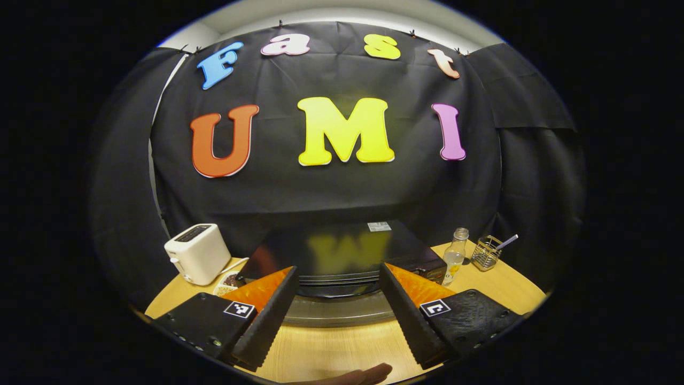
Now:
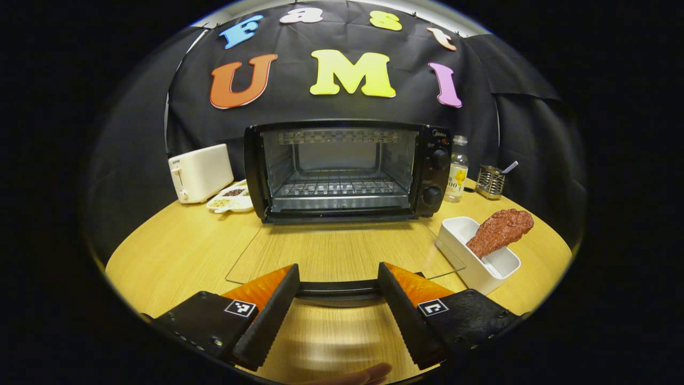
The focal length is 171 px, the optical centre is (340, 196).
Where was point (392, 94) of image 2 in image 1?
[390, 157]
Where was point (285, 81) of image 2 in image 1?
[270, 145]
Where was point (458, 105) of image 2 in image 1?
[462, 156]
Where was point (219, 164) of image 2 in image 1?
[214, 249]
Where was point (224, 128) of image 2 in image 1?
[214, 201]
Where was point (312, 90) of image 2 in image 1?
[301, 160]
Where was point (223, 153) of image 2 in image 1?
[216, 235]
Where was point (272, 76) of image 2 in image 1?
[255, 138]
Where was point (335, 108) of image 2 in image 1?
[328, 182]
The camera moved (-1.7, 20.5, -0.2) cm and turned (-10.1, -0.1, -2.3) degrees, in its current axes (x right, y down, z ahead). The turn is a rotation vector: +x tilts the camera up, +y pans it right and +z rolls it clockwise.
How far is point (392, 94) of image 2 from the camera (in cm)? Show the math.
Match in image 1: (390, 157)
Lens distortion: too large to triangulate
Depth: about 52.9 cm
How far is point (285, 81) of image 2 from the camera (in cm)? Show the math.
Match in image 1: (270, 145)
Lens distortion: too large to triangulate
Depth: about 47.5 cm
